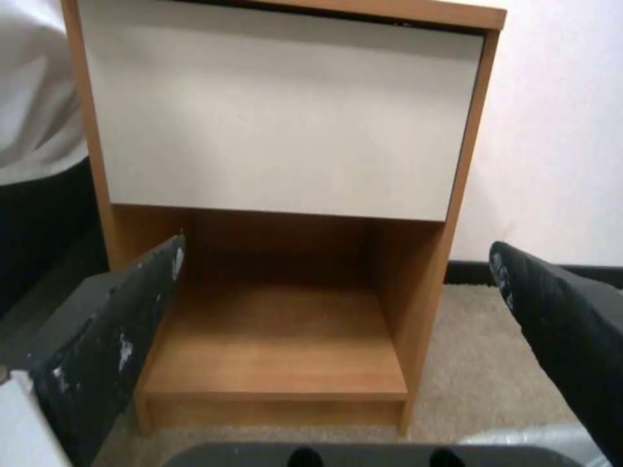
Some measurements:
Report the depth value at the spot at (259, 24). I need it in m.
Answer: 0.262
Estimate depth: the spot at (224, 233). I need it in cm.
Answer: 70.0
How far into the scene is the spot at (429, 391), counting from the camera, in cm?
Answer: 60.4
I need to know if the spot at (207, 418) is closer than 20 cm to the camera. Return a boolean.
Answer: False
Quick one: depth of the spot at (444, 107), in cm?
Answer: 30.7
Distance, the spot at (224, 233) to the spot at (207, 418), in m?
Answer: 0.315
